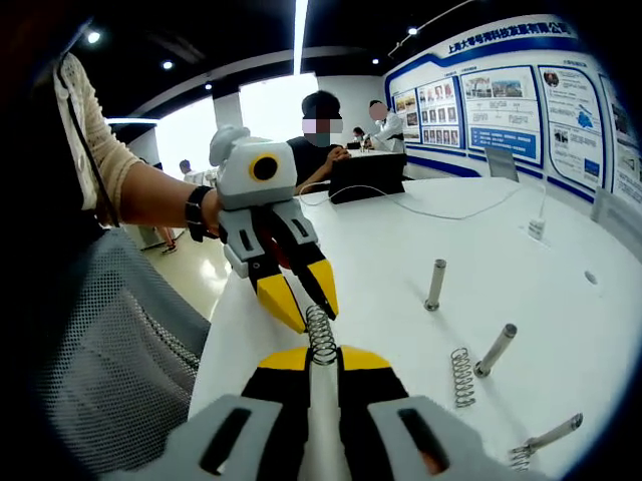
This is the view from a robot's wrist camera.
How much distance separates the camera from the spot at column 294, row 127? 393.4 centimeters.
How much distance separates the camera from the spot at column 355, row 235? 38.0 centimeters.
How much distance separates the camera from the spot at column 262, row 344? 19.2 centimeters.
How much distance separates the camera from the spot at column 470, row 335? 15.7 centimeters.
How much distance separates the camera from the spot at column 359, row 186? 57.8 centimeters.
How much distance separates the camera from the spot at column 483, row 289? 20.5 centimeters.
